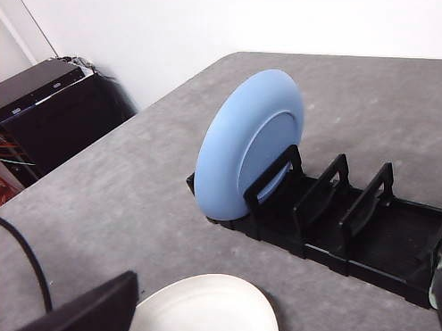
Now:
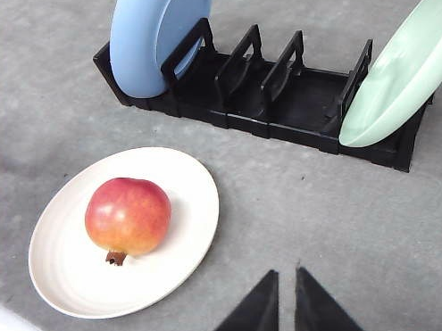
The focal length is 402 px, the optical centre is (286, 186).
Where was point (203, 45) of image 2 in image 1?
[291, 168]
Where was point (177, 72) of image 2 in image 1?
[260, 197]
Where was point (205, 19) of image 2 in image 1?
[294, 146]
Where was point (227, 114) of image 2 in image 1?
[304, 244]
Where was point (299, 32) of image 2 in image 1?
[388, 164]
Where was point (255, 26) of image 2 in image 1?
[342, 155]
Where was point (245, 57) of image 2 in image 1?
[332, 182]
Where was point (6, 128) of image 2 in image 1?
[107, 235]
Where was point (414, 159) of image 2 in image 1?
out of view
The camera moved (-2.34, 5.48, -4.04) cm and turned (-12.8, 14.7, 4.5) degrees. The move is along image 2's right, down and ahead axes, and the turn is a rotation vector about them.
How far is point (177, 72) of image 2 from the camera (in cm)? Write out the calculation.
In image 1: (260, 197)
Lens distortion: small
With the camera's turn undone = (260, 197) rotated by (12.8, -14.7, -4.5) degrees = (148, 110)
Parallax in y = 110 - 72 = 38 px
Pixels from centre = 110 - 186 = -76 px
Depth = (focal length × move down - pixels from centre × move ahead) / parallax = (402 × 5.48 - (-76) × (-4.04)) / 38 = (2202.96 - 307.04) / 38 = 1895.92 / 38 = 49.9 cm
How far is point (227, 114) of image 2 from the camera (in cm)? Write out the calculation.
In image 1: (304, 244)
Lens distortion: small
With the camera's turn undone = (304, 244) rotated by (12.8, -14.7, -4.5) degrees = (200, 156)
Parallax in y = 156 - 114 = 42 px
Pixels from centre = 156 - 186 = -30 px
Depth = (focal length × move down - pixels from centre × move ahead) / parallax = (402 × 5.48 - (-30) × (-4.04)) / 42 = (2202.96 - 121.2) / 42 = 2081.76 / 42 = 49.6 cm
